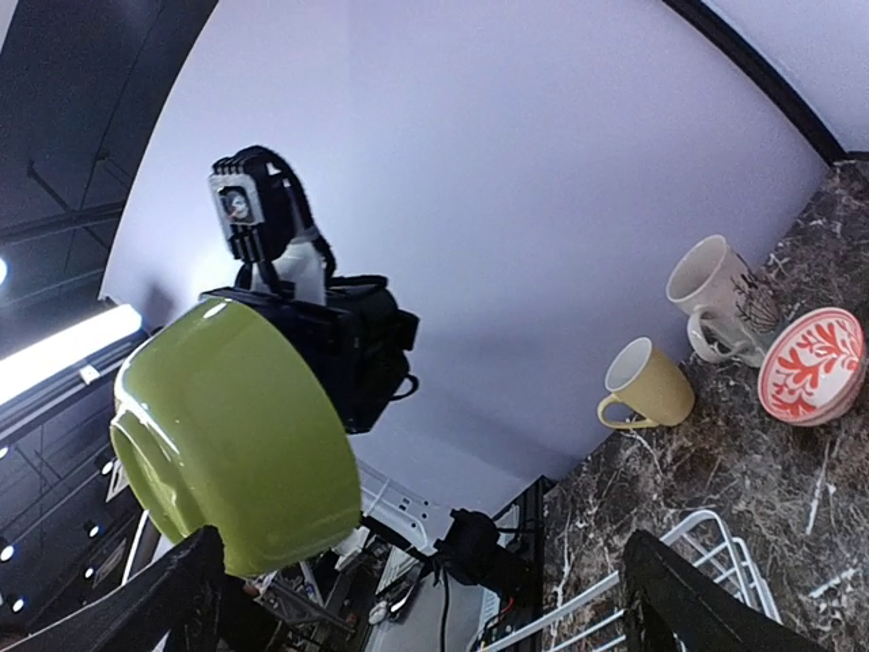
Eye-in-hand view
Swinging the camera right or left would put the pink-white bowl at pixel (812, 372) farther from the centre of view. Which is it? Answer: left
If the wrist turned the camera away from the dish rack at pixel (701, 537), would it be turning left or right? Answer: left
